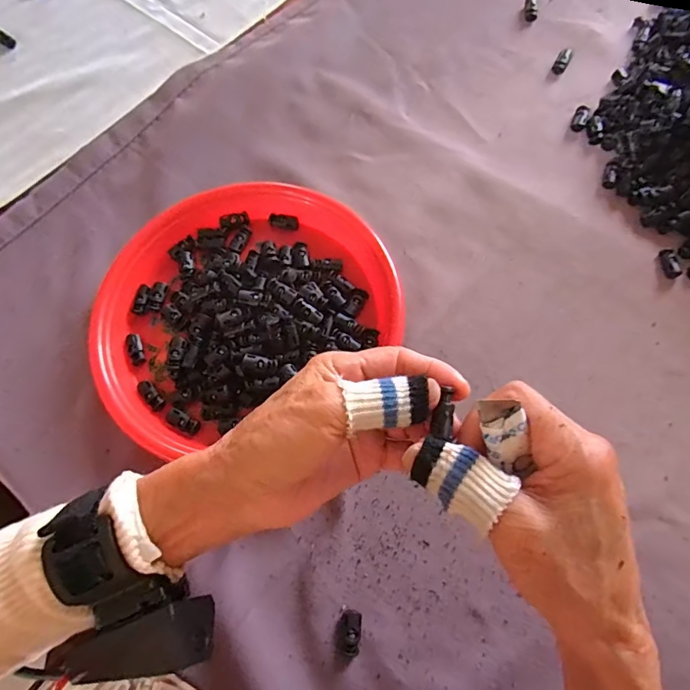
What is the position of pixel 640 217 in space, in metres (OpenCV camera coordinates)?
(0.276, -0.119, 0.419)

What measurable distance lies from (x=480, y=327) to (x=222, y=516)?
268mm

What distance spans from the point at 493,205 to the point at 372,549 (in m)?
0.33

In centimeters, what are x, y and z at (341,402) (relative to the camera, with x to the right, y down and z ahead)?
(-0.1, 2.6, 20.7)

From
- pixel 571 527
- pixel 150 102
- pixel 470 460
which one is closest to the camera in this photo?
pixel 571 527

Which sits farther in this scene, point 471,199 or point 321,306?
point 471,199

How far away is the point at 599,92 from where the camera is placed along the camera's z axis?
47.7cm

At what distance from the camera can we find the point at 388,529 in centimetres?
34.6

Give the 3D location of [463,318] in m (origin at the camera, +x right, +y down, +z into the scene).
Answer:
(0.106, -0.024, 0.401)

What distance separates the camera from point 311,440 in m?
0.20

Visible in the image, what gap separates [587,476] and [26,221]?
1.729 feet

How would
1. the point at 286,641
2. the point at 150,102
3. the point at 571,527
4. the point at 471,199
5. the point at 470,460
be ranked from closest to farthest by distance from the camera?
the point at 571,527
the point at 470,460
the point at 286,641
the point at 471,199
the point at 150,102

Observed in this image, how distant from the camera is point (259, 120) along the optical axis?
48.1 cm

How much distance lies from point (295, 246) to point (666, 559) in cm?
38.8

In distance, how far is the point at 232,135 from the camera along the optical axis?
0.48m

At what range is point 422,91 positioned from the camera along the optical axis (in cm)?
49.5

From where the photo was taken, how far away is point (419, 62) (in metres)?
0.51

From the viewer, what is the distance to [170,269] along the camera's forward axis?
17.21 inches

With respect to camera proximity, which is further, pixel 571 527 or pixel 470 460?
pixel 470 460

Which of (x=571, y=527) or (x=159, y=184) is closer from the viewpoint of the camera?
(x=571, y=527)

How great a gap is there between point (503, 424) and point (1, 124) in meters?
0.61

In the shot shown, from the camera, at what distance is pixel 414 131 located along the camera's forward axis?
0.47 metres

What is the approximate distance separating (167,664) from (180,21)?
2.097 ft
